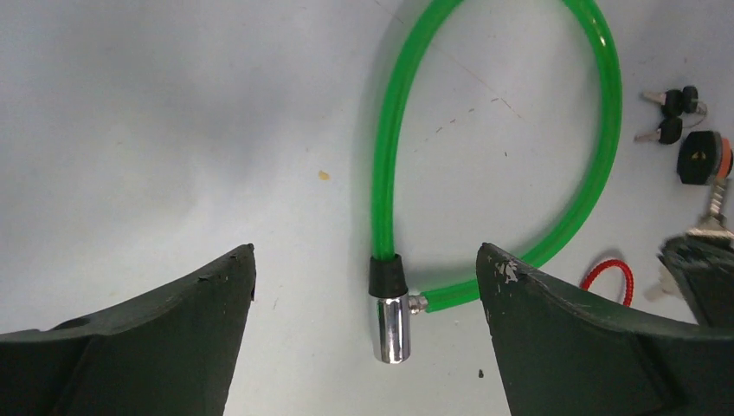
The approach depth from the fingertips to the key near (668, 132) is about 164 mm.
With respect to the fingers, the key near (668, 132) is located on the right.
